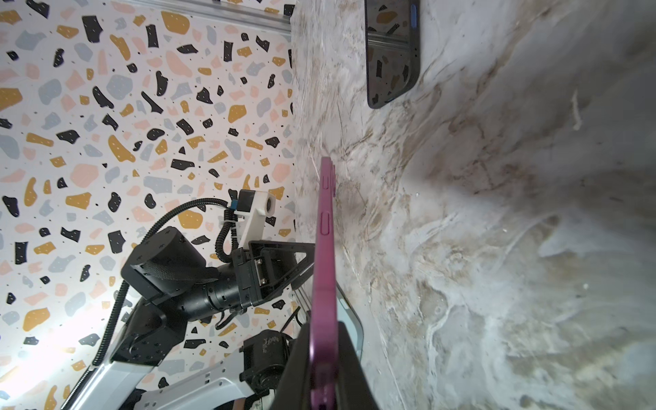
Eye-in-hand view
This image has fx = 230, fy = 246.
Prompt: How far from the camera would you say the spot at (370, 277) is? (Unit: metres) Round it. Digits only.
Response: 0.29

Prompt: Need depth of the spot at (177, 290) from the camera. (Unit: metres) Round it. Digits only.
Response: 0.27

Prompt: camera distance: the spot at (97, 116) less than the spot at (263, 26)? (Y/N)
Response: Y

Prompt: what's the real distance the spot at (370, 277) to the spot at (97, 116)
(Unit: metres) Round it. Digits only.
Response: 0.76

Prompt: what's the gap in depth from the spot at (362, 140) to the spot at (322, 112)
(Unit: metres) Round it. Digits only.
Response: 0.13

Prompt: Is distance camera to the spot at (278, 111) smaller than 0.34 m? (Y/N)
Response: N

